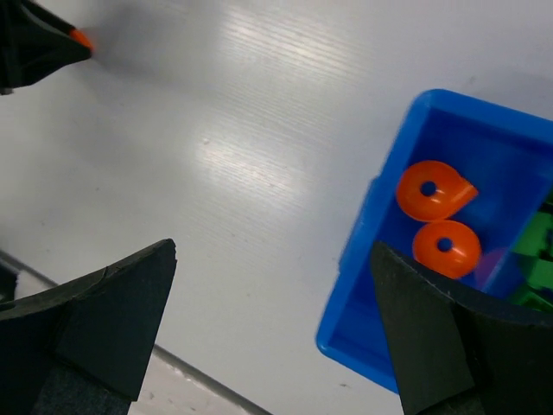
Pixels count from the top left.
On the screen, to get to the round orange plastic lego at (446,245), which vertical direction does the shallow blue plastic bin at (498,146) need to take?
down

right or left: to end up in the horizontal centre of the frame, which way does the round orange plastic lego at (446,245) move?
left

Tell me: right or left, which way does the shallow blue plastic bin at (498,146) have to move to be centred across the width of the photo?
left

